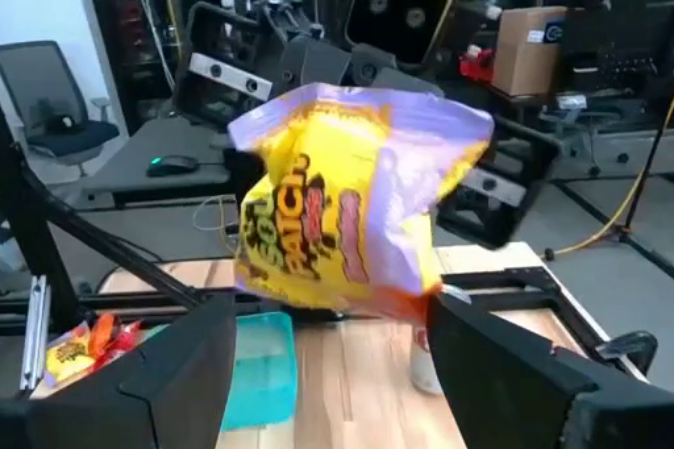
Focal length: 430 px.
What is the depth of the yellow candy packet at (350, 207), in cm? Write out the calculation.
Real size ~ 6.0 cm
Edge pixels: (337, 310), (366, 89)
Size in pixels = sqrt((366 - 337)**2 + (310 - 89)**2) = 223 px
Depth = focal length * real size / size in pixels = 430 * 6.0 / 223 = 11.6 cm
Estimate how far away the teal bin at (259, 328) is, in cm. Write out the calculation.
Real size ~ 13.8 cm
Edge pixels: (257, 424), (274, 312)
Size in pixels = sqrt((274 - 257)**2 + (424 - 312)**2) = 113 px
Depth = focal length * real size / size in pixels = 430 * 13.8 / 113 = 52.5 cm
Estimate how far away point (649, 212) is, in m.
2.529
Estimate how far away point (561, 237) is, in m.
2.368
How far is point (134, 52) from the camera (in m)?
3.288
